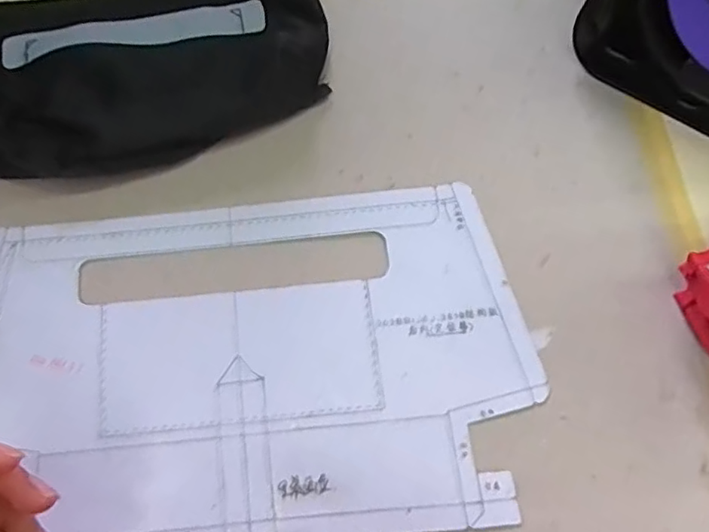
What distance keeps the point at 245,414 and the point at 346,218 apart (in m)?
0.12

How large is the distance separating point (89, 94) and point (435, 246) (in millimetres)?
207

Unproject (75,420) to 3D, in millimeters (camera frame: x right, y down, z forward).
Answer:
(-138, 76, 279)

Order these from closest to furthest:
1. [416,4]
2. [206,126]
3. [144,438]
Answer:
[144,438] → [206,126] → [416,4]

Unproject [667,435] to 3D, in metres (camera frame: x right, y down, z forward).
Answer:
(0.148, 0.081, 0.301)

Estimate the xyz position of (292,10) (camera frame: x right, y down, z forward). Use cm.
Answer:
(-3.8, -15.5, 35.0)

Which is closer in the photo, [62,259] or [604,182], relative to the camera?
[62,259]

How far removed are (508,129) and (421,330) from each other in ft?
0.44

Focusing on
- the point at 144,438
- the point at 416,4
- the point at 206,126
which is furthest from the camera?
the point at 416,4

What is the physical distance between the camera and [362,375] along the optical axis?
0.30 m

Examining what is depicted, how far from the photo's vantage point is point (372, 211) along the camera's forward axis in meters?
0.32

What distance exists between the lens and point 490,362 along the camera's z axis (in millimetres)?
305

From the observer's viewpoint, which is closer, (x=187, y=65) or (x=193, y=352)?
(x=193, y=352)

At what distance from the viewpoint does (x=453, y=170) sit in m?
0.34

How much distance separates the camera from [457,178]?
0.34 m

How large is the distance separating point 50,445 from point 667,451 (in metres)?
0.30

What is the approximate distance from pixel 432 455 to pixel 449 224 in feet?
0.39

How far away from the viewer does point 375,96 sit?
0.35 metres

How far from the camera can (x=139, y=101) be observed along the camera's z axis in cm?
31.6

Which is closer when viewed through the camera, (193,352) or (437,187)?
(193,352)

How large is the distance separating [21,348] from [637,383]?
30.9cm

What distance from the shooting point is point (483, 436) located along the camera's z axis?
0.965 ft

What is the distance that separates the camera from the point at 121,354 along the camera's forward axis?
0.957 feet
